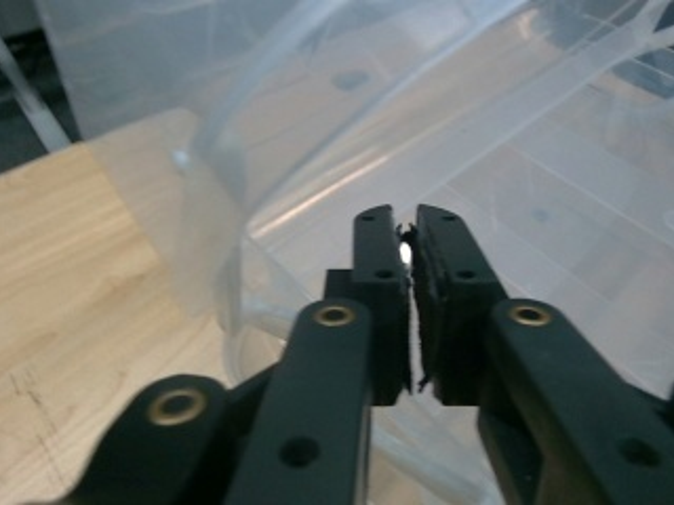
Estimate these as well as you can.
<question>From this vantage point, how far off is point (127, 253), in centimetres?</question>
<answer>That's 36.4 cm.</answer>
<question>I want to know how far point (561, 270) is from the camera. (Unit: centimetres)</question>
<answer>Roughly 34.7 cm.</answer>
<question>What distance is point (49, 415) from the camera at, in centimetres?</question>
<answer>Roughly 28.9 cm from the viewpoint.</answer>
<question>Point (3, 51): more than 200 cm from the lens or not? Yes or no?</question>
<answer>no</answer>
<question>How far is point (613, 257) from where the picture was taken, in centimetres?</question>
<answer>Maybe 35.4 cm.</answer>
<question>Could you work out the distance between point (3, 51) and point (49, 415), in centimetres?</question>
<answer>That's roughly 145.9 cm.</answer>
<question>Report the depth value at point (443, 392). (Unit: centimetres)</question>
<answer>The depth is 9.0 cm.</answer>
